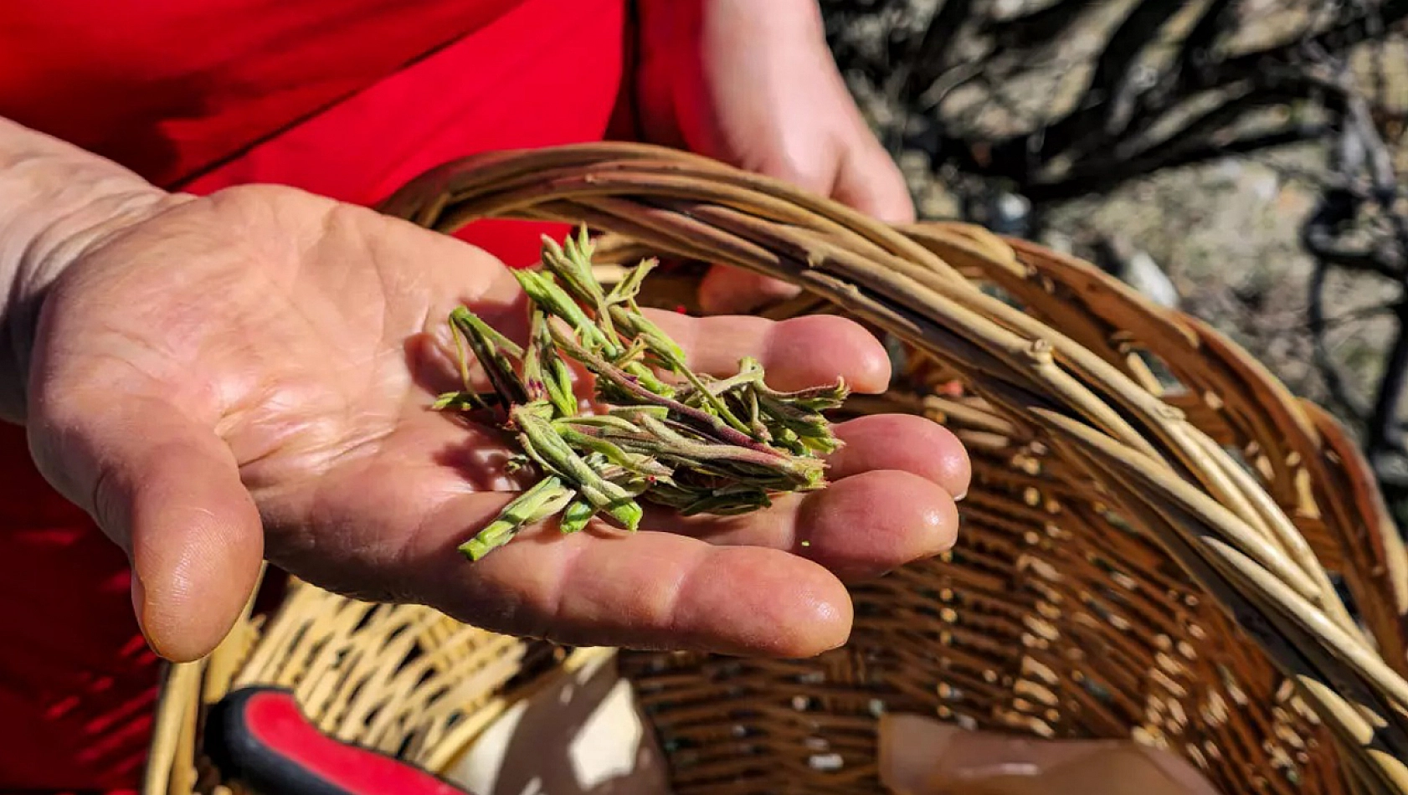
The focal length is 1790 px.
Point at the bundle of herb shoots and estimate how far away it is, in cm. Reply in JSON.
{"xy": [629, 411], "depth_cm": 31.3}
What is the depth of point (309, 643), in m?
0.36
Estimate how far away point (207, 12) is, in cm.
32.1
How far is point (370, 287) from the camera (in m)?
0.33
